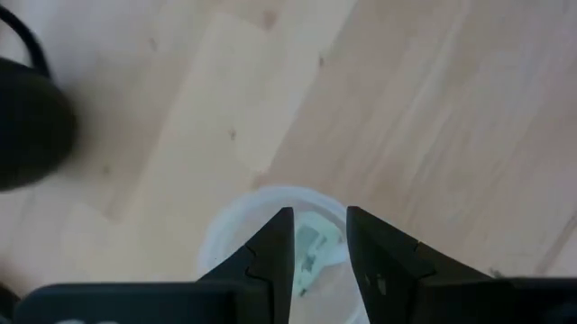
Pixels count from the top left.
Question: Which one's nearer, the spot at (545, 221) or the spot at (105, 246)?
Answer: The spot at (545, 221).

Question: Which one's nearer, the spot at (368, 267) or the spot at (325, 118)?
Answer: The spot at (368, 267).

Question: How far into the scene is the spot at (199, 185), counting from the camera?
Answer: ~23cm.

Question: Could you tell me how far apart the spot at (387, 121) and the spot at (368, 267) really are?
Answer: ~14cm.

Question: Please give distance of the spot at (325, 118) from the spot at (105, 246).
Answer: ~21cm.

